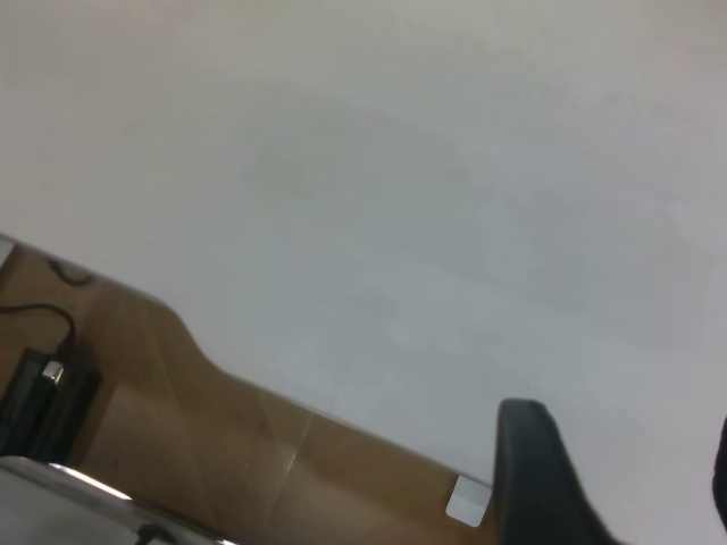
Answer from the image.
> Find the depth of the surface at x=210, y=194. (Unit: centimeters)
44.7
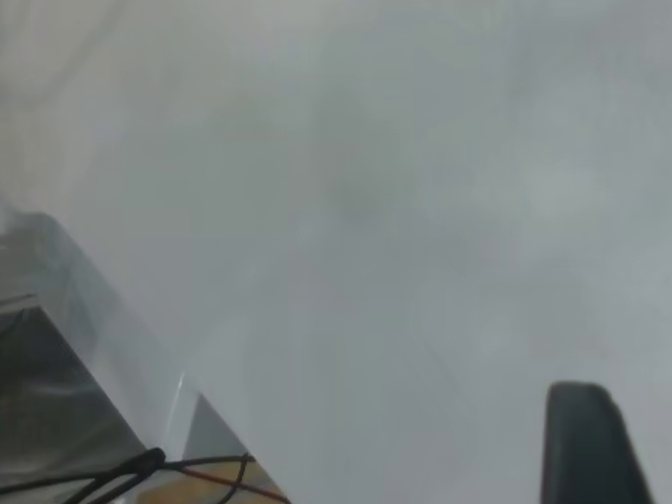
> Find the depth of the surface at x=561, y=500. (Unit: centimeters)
9.5
